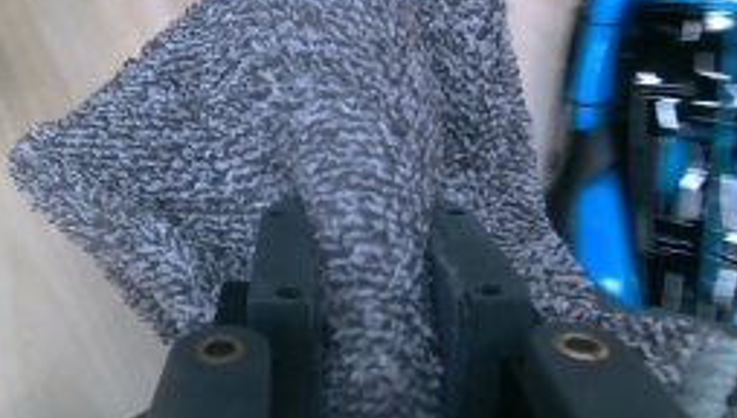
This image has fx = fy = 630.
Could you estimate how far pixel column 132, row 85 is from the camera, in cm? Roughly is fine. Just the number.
11
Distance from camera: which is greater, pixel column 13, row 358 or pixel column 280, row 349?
pixel column 13, row 358
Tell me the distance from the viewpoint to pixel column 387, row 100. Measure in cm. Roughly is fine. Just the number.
9
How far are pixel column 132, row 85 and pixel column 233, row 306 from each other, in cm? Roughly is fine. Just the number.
5
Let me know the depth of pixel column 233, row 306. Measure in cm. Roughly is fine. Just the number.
8
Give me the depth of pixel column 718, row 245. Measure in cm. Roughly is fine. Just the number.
14
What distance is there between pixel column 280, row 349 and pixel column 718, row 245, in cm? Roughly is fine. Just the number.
11
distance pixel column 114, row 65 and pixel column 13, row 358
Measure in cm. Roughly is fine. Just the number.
10
